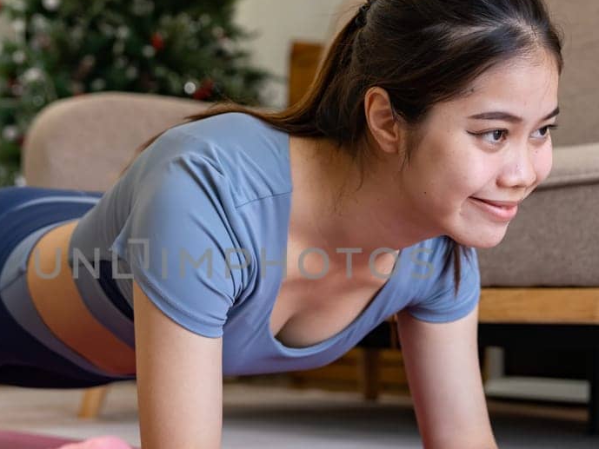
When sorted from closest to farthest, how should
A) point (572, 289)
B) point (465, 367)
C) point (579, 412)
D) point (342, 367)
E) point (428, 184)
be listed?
point (428, 184)
point (465, 367)
point (572, 289)
point (579, 412)
point (342, 367)

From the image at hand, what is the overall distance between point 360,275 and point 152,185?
0.86 ft

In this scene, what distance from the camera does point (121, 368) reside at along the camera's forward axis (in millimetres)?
1648

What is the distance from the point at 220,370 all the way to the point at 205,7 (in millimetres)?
3191

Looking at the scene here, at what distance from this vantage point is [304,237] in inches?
52.6

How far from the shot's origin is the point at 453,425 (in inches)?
55.6

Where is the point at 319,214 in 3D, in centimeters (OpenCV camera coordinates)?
(2, -1, 132)

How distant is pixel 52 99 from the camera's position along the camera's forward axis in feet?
13.2

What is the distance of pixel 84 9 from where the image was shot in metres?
4.12

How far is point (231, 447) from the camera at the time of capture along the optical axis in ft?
7.60

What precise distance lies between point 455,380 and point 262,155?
331 millimetres

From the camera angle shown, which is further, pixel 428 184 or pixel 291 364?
pixel 291 364

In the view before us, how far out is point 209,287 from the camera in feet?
3.87

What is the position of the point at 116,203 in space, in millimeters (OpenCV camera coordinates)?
(-185, -21, 1370)

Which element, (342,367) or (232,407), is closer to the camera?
(232,407)

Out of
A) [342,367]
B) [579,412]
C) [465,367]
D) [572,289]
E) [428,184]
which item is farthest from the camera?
[342,367]

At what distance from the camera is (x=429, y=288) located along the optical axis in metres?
1.41

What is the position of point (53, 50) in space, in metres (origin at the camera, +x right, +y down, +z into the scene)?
(-0.74, -0.52, 4.06)

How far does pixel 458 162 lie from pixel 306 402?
7.77ft

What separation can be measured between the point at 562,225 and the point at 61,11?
245 cm

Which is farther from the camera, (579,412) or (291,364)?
(579,412)

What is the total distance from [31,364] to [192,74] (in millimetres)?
2521

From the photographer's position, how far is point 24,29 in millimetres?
4213
